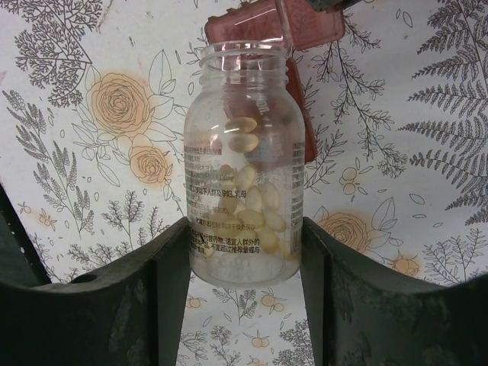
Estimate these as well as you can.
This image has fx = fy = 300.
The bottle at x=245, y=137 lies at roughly 10.6 centimeters from the camera.
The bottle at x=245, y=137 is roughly 4.7 centimeters across.
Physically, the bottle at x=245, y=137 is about 9.2 centimeters in length.
